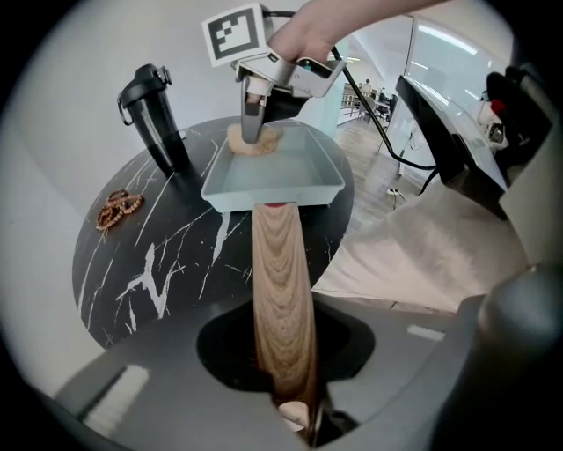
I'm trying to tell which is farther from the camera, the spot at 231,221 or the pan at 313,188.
the spot at 231,221

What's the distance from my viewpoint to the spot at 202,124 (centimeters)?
45.8cm

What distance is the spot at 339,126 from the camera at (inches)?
96.7in

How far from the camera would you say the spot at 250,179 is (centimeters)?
19.6cm

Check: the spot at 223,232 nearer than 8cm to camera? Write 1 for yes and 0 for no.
0

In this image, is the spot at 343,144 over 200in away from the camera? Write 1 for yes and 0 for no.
0

